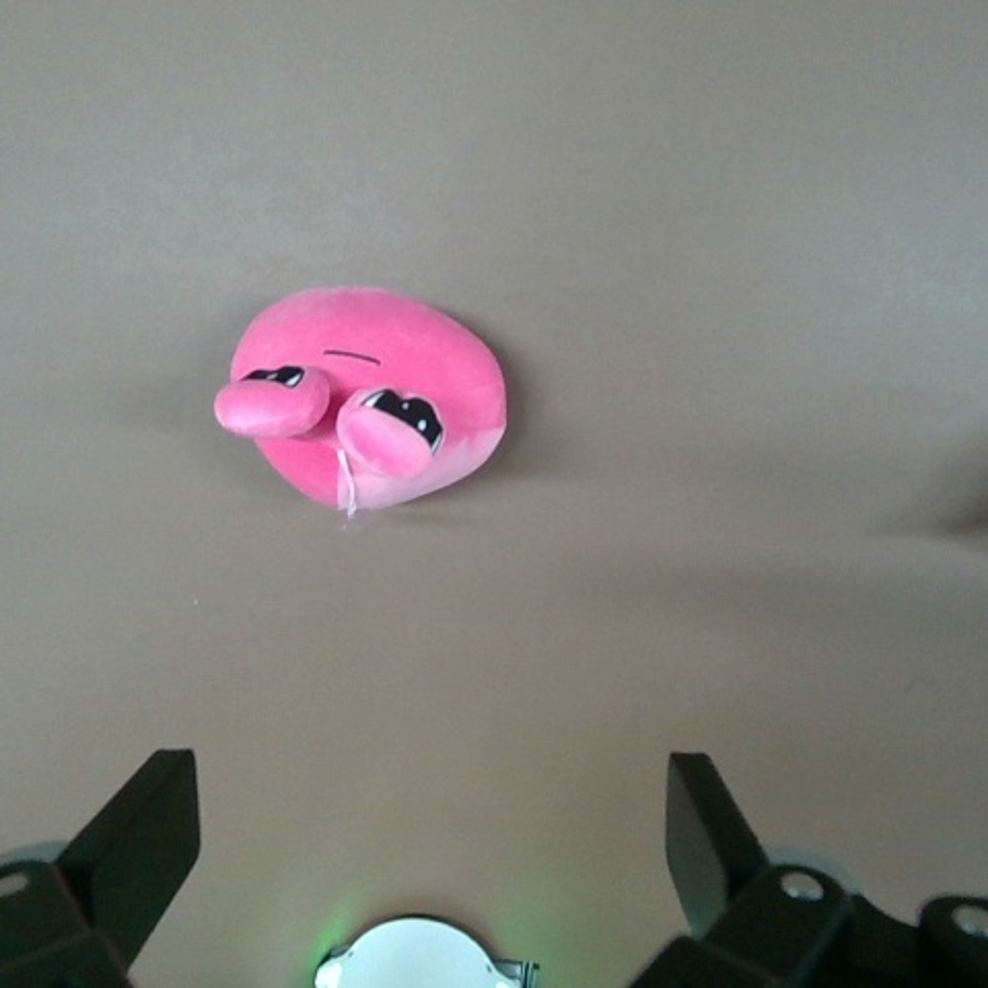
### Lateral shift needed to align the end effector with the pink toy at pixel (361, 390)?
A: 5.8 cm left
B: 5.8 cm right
A

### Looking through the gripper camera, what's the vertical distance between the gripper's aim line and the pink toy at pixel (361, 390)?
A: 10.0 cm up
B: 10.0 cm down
A

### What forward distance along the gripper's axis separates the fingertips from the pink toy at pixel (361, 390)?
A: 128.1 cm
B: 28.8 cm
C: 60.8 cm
B

